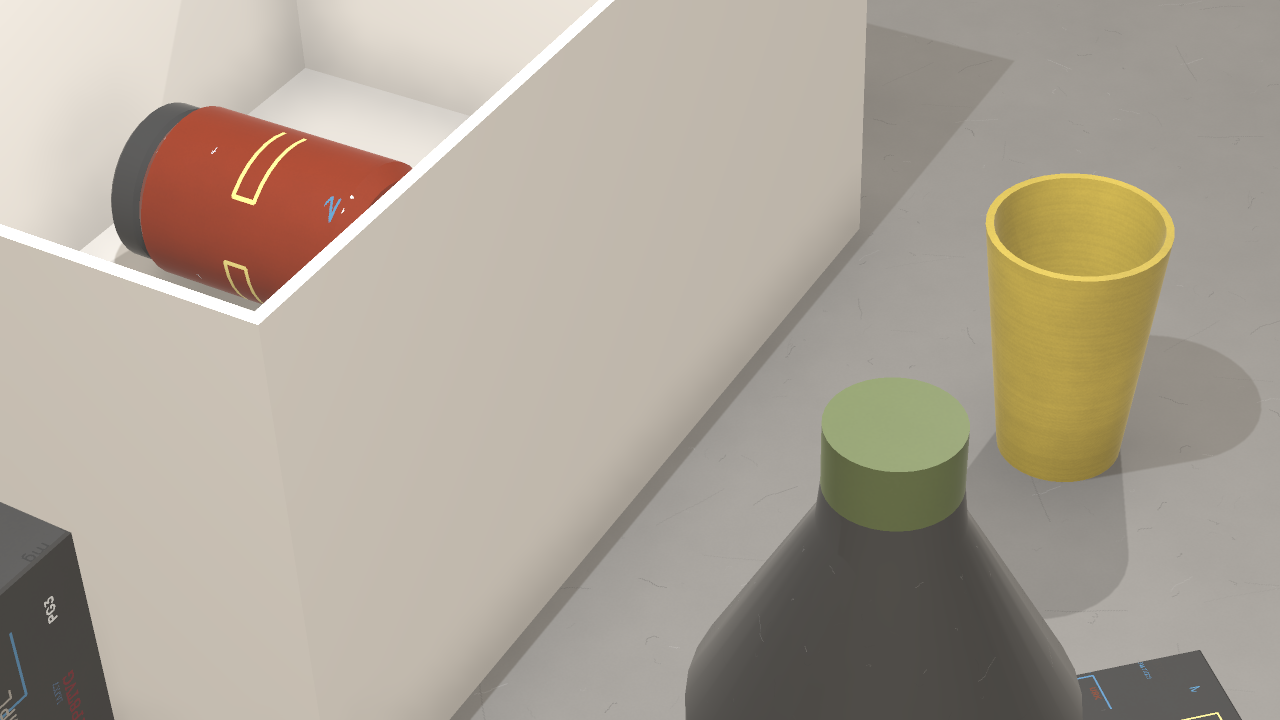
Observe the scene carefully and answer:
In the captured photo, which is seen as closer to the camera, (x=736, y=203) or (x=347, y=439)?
(x=347, y=439)

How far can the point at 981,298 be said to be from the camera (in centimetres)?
104.7

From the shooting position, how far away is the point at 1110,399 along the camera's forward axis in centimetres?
92.7

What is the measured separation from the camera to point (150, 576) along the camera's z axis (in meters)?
0.784

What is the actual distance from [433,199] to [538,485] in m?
0.158

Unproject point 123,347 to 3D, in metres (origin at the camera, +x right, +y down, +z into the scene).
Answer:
(-0.151, -0.004, 0.721)

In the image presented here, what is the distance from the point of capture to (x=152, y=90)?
110.1cm

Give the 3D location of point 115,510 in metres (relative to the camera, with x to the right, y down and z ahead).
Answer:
(-0.164, 0.047, 0.772)

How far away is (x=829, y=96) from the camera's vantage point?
1.012m

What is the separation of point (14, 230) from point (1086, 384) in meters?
0.402

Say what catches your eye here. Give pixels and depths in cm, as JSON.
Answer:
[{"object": "jar", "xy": [238, 196], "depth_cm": 100.4}]

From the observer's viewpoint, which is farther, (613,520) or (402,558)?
(613,520)

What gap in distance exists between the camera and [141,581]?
0.788m

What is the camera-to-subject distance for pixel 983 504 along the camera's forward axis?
0.945m

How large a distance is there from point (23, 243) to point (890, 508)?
0.325 metres

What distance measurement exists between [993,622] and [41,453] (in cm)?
36.8

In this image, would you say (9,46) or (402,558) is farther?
(9,46)

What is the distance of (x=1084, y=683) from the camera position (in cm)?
77.1
